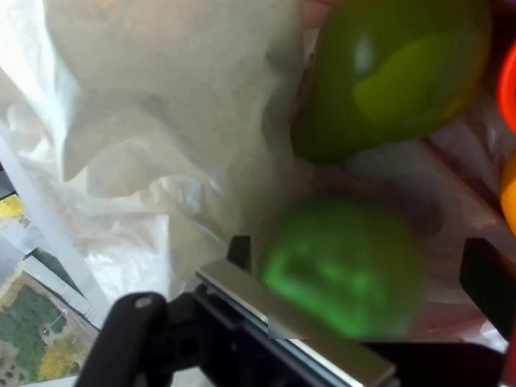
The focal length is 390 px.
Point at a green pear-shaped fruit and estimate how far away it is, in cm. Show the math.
Location: (402, 52)
Endpoints: (312, 81), (479, 81)
Size in the image = 479 - 312 = 167 px
Physical size ≈ 5.9 cm
Depth = focal length * physical size / size in the image = 390 * 5.9 / 167 = 13.8 cm
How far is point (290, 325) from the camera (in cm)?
8.7
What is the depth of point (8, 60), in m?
0.111
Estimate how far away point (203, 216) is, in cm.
14.6
